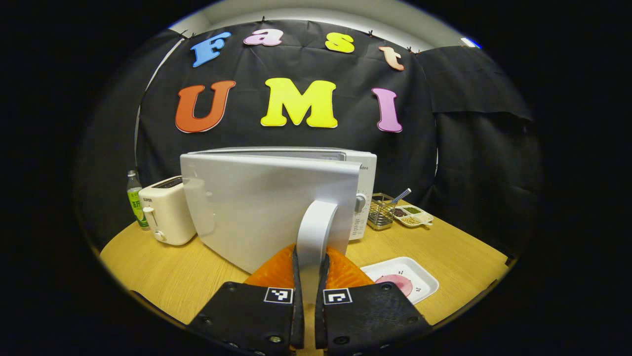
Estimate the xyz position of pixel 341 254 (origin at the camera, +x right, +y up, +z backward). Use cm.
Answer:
(2.3, -7.1, -11.8)

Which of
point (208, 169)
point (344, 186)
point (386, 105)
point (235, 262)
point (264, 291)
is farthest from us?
point (386, 105)

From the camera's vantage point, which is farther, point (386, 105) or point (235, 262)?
point (386, 105)

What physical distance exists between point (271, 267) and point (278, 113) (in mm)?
634

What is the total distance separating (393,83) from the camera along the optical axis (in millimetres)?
644

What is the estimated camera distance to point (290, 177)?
5.24 inches

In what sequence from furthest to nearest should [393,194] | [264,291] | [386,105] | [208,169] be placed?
[393,194] → [386,105] → [208,169] → [264,291]

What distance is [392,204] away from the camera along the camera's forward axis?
402mm

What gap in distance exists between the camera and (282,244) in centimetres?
15.3

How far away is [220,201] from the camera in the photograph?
180mm

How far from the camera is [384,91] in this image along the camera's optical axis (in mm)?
640

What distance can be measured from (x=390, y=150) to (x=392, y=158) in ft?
0.17

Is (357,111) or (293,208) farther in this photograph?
(357,111)

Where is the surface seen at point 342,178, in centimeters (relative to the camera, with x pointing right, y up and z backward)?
(2.2, 0.1, -12.0)

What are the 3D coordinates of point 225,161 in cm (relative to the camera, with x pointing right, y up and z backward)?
(-10.0, 2.5, -15.9)

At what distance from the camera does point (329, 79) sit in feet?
1.95

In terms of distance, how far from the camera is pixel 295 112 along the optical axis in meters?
0.60

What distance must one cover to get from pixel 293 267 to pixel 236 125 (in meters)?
0.64

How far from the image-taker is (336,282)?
8.0 centimetres

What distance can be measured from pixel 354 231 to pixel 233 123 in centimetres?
61.8

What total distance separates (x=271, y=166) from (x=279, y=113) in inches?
21.65

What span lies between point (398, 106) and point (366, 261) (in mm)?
827

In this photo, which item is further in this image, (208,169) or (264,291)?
(208,169)
